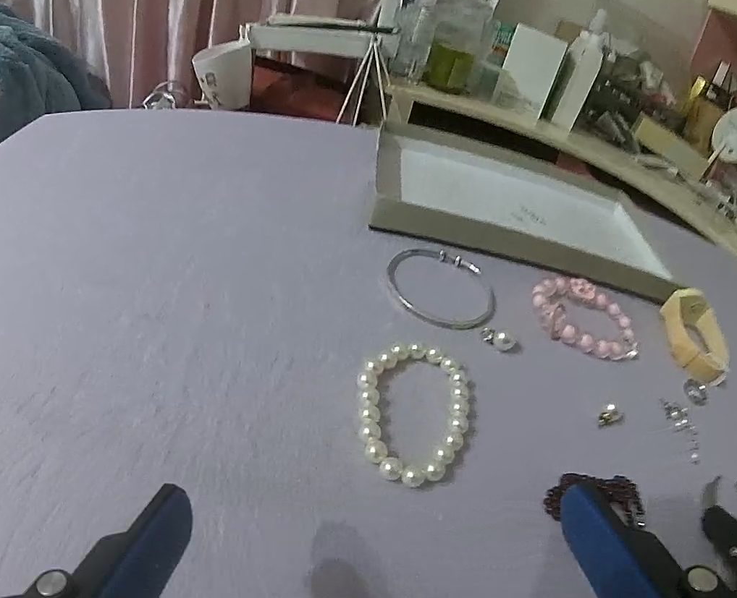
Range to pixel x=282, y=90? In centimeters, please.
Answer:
75.8 cm
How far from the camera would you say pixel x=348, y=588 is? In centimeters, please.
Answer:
13.5 cm
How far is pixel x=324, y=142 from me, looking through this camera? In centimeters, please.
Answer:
43.3 cm
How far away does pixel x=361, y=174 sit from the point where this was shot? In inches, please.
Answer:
15.3 in
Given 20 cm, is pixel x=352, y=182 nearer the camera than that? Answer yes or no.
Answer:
no
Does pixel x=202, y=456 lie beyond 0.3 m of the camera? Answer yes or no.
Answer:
no
